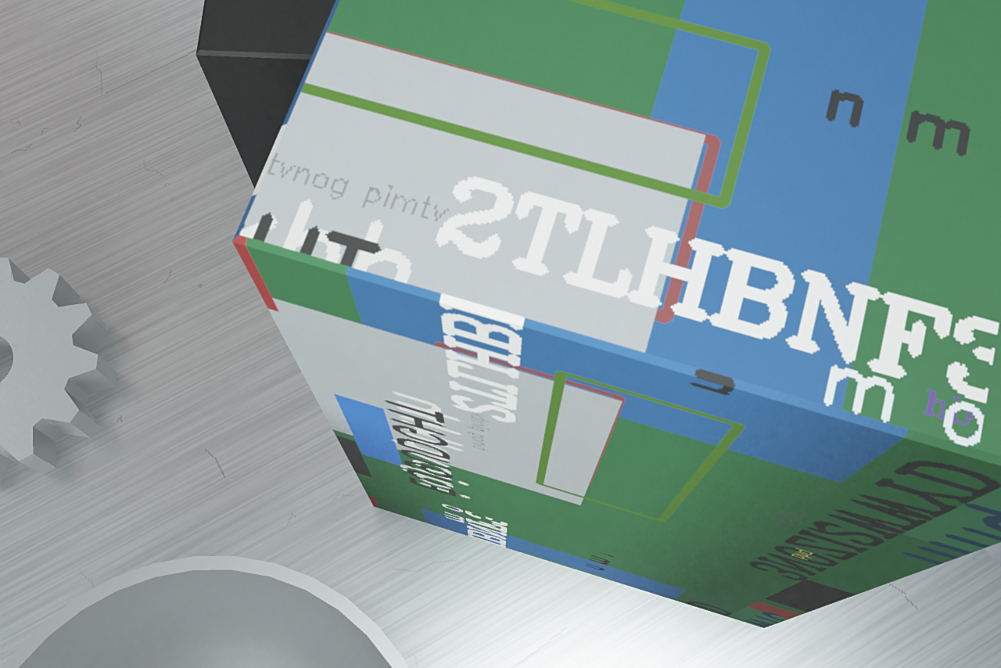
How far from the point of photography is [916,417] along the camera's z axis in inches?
4.70

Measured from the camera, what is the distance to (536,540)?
25.2 cm

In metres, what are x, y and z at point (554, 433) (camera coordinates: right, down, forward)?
(0.008, 0.015, 0.162)

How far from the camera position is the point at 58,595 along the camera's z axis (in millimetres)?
272

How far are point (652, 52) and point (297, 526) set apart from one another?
0.590 feet

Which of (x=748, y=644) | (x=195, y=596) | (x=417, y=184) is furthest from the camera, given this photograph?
(x=748, y=644)

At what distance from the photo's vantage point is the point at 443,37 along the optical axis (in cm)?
13.6

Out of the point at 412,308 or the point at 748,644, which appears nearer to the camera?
the point at 412,308

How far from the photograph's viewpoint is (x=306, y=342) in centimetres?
15.7

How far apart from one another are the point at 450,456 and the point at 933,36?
106 millimetres

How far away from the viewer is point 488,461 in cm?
19.2

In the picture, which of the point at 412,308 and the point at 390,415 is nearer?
the point at 412,308

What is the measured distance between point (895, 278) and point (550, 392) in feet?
0.147

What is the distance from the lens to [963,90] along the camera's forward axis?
134 millimetres

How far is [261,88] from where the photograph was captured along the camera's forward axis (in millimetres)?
249

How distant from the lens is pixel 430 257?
0.125 m

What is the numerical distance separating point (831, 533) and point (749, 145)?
6.7cm

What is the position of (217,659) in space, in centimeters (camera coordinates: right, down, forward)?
(-6.7, 7.7, 25.9)

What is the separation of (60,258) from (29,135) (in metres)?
0.041

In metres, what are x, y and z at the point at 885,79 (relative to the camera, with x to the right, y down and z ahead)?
(0.047, -0.031, 0.134)

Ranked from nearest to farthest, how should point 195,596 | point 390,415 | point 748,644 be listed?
point 390,415 < point 195,596 < point 748,644
